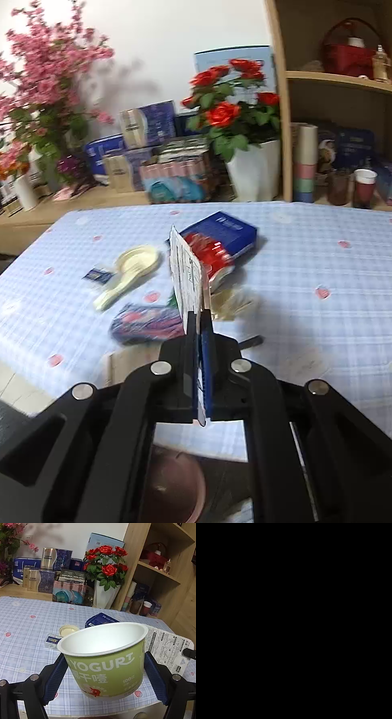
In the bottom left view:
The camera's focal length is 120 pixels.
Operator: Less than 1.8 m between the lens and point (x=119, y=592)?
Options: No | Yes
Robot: Yes
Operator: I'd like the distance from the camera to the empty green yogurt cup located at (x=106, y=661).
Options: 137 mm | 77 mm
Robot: 77 mm
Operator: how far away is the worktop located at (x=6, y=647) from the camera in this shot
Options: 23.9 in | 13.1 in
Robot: 13.1 in
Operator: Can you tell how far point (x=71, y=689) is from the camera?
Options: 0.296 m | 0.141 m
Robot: 0.296 m
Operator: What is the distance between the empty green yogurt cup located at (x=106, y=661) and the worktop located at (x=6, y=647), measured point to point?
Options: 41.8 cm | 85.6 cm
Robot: 41.8 cm
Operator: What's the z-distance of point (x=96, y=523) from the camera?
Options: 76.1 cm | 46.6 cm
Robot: 76.1 cm
